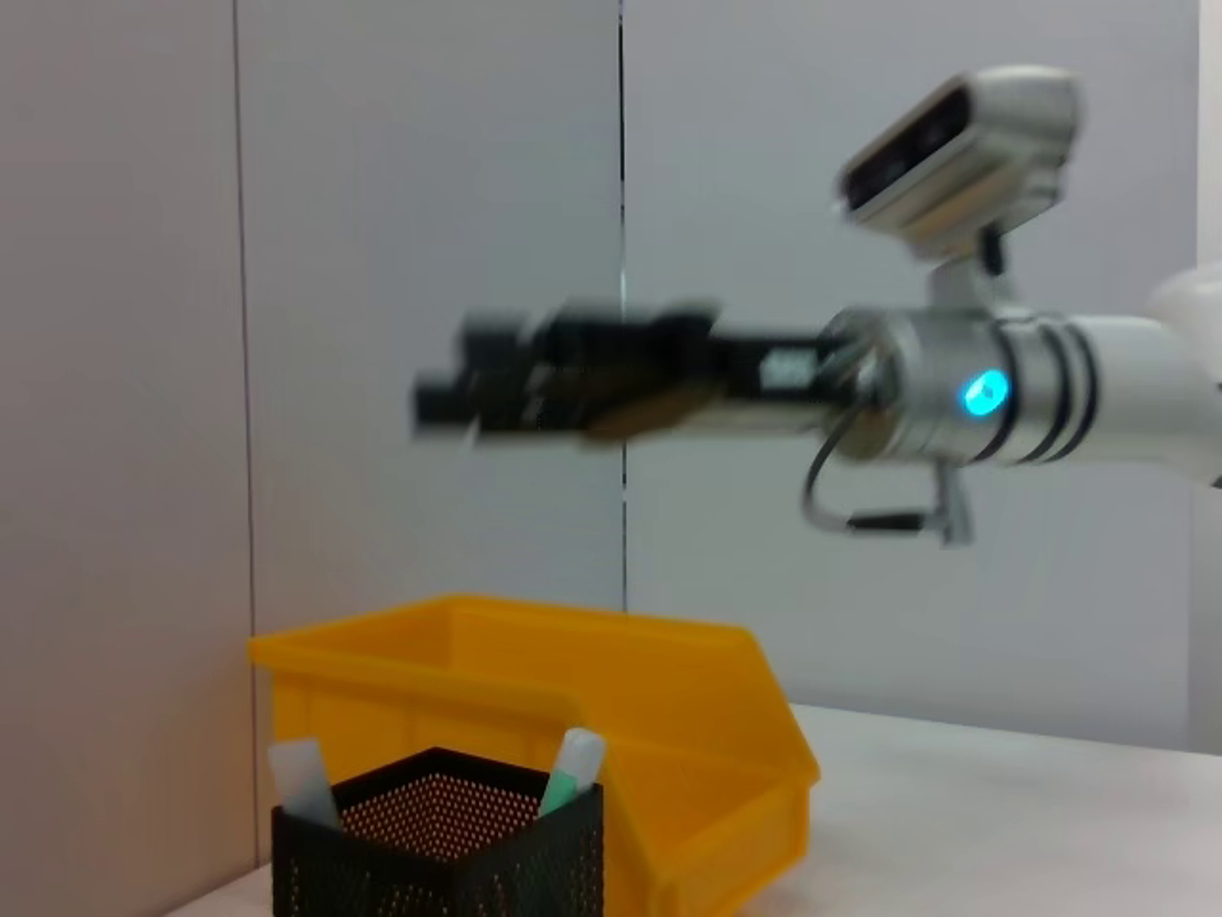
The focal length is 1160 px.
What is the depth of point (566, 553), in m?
0.853
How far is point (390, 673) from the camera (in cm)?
47.7
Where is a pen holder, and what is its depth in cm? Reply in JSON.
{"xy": [440, 839], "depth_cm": 39.2}
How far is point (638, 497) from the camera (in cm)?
93.3
